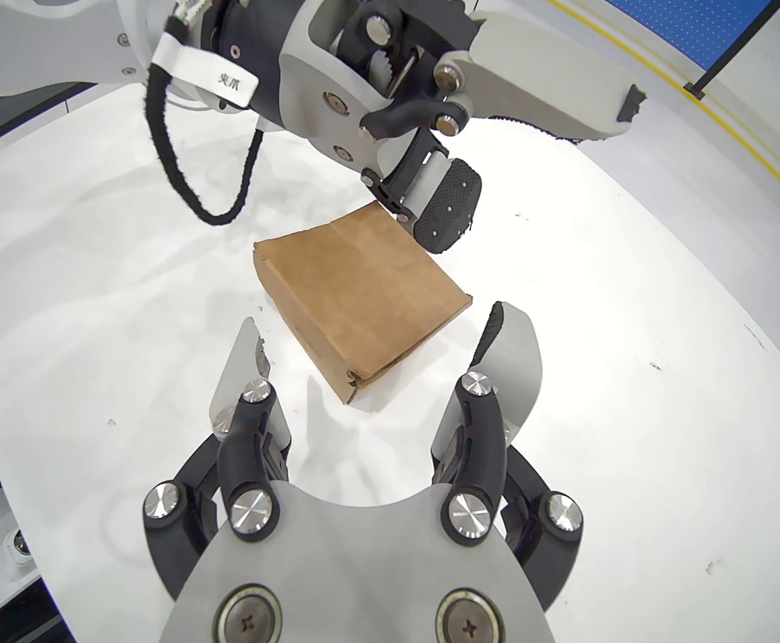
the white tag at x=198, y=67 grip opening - 1.1 cm
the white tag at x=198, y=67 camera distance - 8.5 cm
